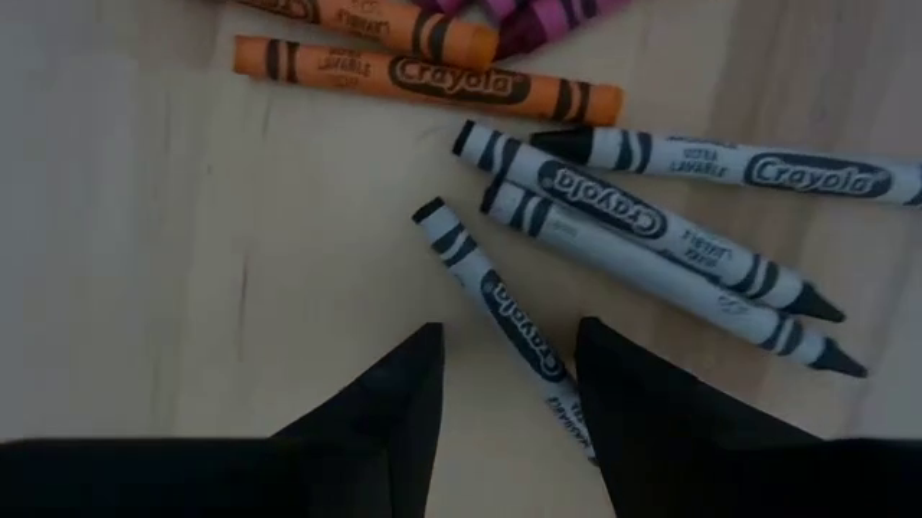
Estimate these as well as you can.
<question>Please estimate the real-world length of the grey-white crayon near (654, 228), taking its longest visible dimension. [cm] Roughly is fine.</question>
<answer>I'd put the grey-white crayon near (654, 228) at 9 cm.</answer>
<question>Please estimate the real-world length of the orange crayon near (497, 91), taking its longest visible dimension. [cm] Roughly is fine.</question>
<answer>I'd put the orange crayon near (497, 91) at 8 cm.</answer>
